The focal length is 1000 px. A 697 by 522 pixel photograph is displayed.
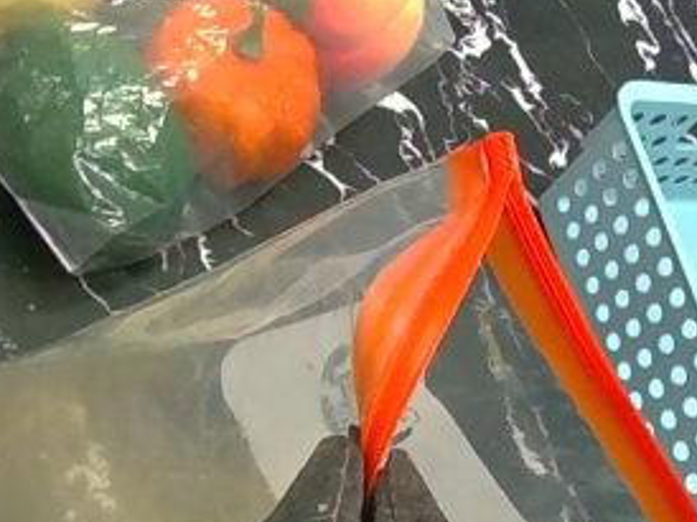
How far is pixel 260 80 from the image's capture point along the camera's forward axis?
0.404 metres

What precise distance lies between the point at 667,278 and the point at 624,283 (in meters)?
0.029

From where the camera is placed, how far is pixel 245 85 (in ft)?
1.308

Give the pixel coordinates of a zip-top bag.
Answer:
(92, 416)

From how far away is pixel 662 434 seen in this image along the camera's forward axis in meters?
0.430

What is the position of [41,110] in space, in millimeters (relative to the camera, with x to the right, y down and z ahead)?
(-103, -50, 343)

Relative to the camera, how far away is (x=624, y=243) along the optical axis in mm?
450

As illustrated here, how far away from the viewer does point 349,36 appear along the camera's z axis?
0.433 meters

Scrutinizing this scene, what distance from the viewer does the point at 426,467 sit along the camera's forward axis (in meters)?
0.411

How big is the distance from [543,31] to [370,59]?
18.1 centimetres

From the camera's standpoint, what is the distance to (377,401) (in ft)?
0.455

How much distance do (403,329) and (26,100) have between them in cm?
24.1

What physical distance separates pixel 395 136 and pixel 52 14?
0.186 meters

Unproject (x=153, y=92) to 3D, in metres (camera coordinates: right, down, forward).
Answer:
(-0.068, -0.058, 0.357)

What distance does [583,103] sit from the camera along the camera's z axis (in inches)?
22.51
